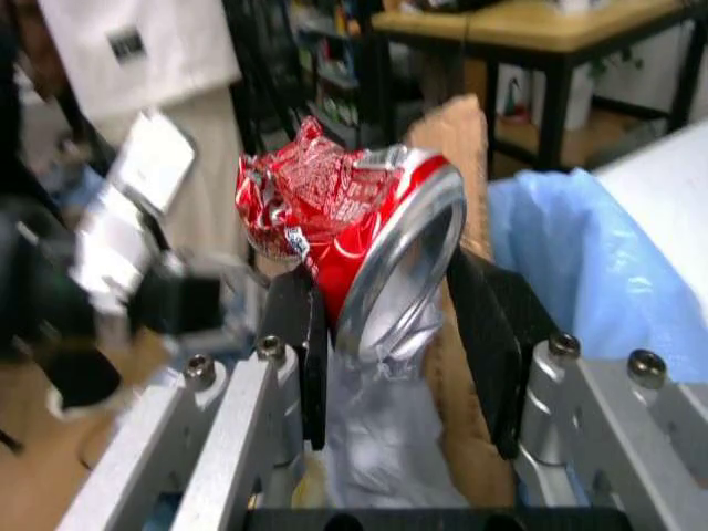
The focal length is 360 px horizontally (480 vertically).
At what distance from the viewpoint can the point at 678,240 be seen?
0.906 ft

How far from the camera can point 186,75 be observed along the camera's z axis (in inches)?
25.57

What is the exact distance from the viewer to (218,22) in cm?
67.2

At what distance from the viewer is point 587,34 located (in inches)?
35.00

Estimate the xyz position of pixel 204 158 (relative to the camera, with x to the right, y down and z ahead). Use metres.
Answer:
(-0.295, -0.170, 0.733)

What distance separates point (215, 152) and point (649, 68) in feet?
8.673

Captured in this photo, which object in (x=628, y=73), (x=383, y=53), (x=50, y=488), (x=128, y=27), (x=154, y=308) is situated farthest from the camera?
(x=628, y=73)

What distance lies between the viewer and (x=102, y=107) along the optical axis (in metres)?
0.647

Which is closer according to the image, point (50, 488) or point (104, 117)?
point (104, 117)

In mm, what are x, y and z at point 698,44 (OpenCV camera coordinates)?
(1147, -550, 1155)

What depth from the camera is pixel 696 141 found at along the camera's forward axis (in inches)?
14.72

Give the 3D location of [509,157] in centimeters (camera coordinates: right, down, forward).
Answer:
(96.2, -49.9, 212.0)

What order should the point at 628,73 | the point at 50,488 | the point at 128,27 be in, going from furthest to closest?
the point at 628,73, the point at 50,488, the point at 128,27

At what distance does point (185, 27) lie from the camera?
635 millimetres

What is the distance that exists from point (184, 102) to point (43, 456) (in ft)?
3.849

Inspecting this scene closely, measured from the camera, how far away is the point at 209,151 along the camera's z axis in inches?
28.88

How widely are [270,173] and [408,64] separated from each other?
169.8 centimetres

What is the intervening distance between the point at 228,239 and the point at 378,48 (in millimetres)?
1207

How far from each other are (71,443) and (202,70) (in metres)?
1.184

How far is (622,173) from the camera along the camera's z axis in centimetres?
35.3

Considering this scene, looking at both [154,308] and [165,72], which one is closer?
[154,308]

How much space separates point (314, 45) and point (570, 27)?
7.731 feet

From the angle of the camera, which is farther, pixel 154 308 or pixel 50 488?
pixel 50 488
